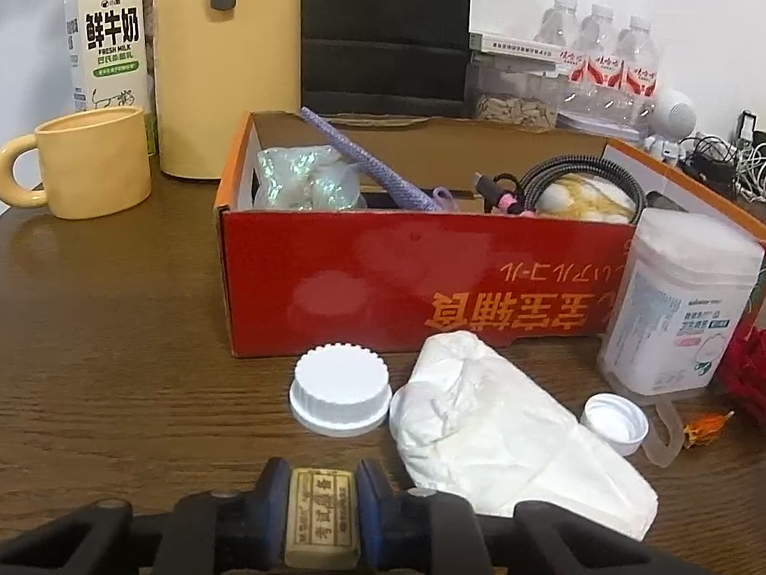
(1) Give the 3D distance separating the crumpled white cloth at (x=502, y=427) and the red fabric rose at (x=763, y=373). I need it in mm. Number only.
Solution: 154
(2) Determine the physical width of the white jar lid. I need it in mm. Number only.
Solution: 38
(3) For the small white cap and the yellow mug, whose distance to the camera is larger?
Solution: yellow mug
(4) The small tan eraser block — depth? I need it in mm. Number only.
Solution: 127
